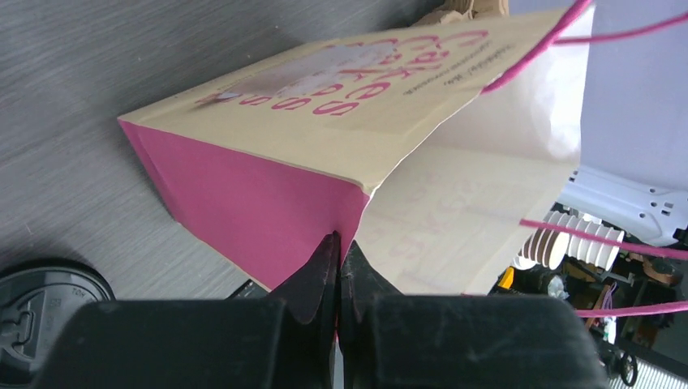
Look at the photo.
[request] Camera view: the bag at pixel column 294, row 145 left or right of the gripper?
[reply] left
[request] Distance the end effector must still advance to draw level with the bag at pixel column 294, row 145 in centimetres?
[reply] 2.4 centimeters
